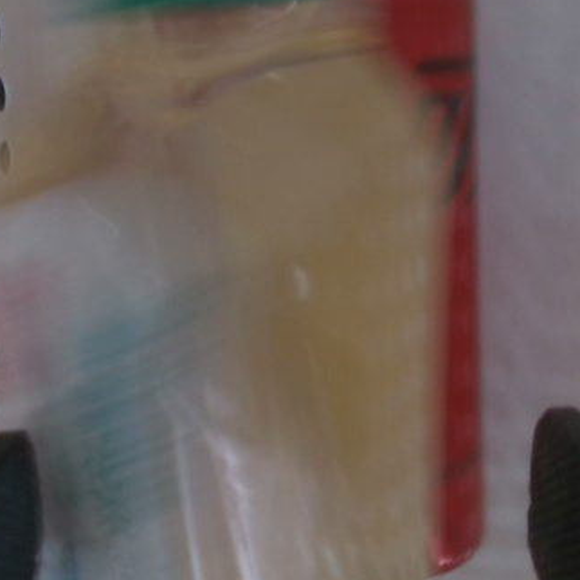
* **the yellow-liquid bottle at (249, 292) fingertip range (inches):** 4.0
